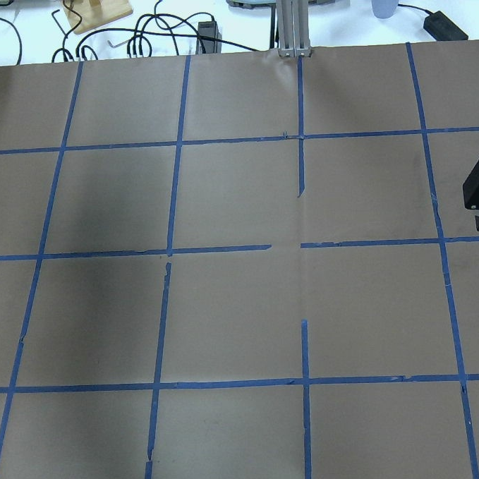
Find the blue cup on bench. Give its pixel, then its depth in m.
(383, 9), 1.190 m
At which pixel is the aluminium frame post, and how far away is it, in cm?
(293, 15), 97.3 cm
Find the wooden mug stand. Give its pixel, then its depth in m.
(92, 13), 1.260 m
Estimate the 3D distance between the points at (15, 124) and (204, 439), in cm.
76.7
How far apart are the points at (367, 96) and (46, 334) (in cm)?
75.5
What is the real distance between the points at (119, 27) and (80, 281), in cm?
70.9
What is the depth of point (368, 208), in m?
0.907
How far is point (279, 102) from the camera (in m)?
1.027
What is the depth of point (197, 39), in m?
1.183
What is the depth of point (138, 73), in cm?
108.3
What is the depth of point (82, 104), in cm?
104.6
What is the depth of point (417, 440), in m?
0.741
